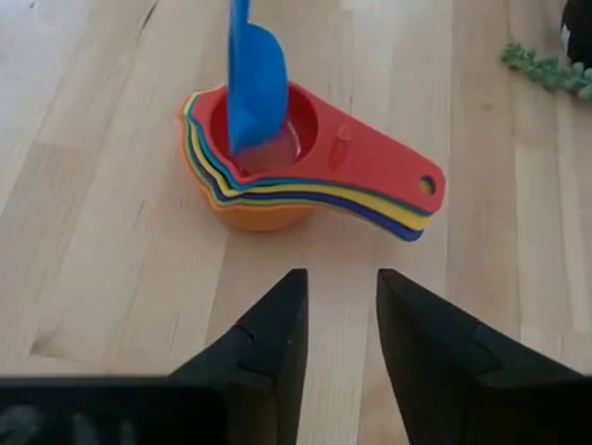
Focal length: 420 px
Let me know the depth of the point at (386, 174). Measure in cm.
roughly 22.0 cm
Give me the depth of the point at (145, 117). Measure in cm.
roughly 29.6 cm
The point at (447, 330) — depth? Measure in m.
roughly 0.072 m
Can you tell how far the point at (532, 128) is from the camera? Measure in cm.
roughly 31.1 cm
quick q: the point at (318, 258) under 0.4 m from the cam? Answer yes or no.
yes
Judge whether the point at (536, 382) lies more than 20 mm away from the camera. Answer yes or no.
yes
